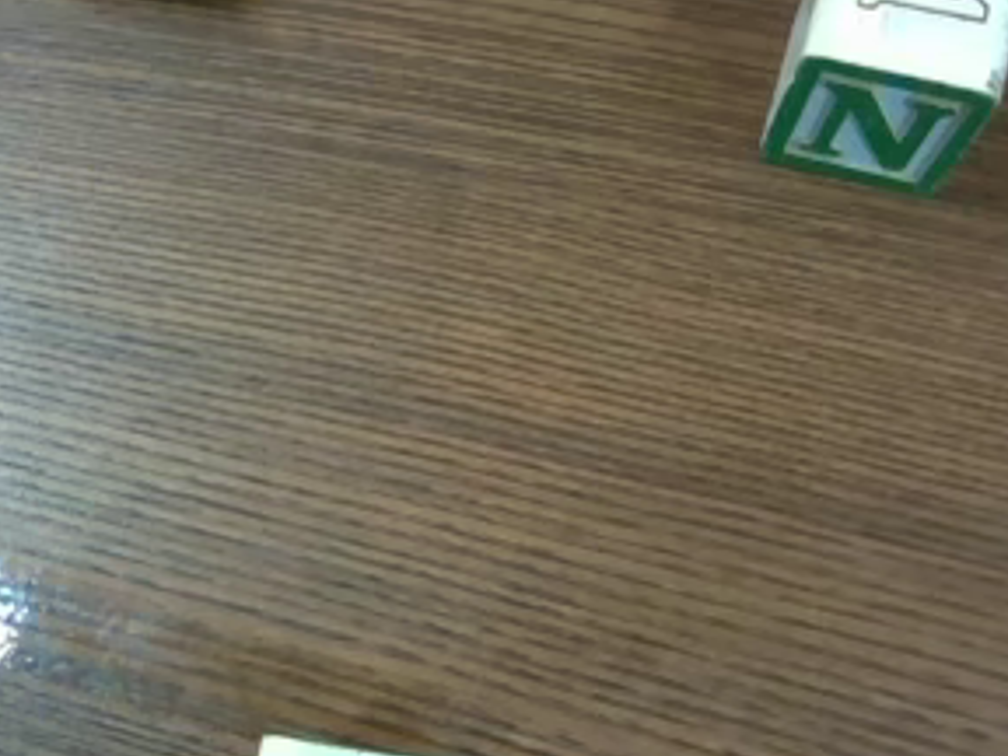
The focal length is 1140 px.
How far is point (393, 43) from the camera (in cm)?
21.8
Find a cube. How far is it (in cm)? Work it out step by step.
Location: (908, 19)
Endpoints: (795, 21), (1006, 73)
Span in pixels = sqrt((1006 - 795)^2 + (73 - 21)^2) = 217 px
Real span ≈ 3.2 cm
Depth = focal length * real span / span in pixels = 1140 * 3.2 / 217 = 16.8 cm
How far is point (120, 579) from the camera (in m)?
0.193
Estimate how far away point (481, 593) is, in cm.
18.6
